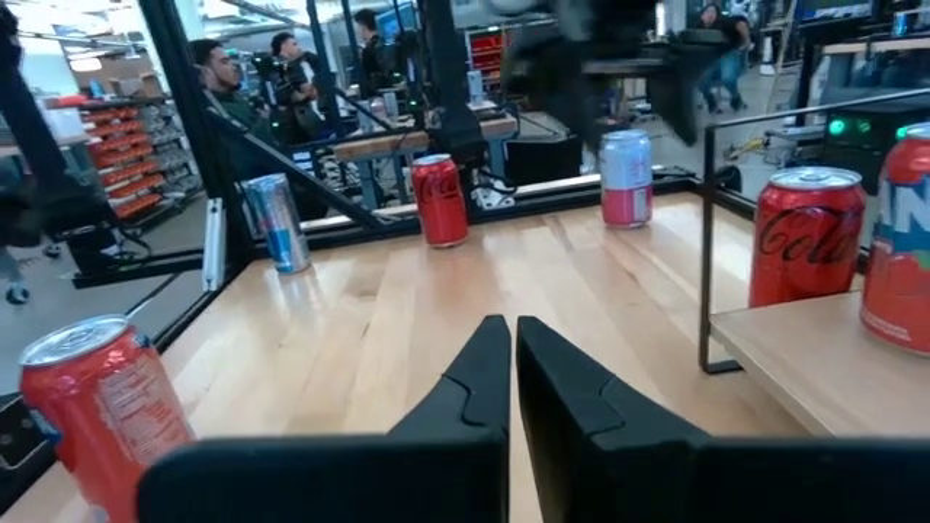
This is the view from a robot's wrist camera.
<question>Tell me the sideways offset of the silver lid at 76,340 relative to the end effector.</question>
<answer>left by 23.3 cm</answer>
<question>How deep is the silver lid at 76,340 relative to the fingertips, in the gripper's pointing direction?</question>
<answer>13.5 cm</answer>
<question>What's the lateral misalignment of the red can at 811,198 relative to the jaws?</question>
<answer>right by 22.7 cm</answer>
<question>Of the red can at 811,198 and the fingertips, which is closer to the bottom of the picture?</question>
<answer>the fingertips</answer>
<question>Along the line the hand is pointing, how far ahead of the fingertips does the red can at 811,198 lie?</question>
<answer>21.6 cm</answer>
